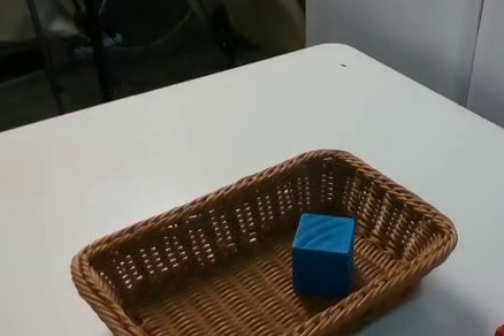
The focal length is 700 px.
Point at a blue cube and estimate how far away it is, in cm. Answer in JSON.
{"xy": [322, 241], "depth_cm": 60.9}
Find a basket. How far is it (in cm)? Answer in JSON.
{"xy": [190, 284], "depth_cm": 64.2}
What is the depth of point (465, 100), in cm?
103.3
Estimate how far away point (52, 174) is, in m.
0.787
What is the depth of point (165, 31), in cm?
266.2
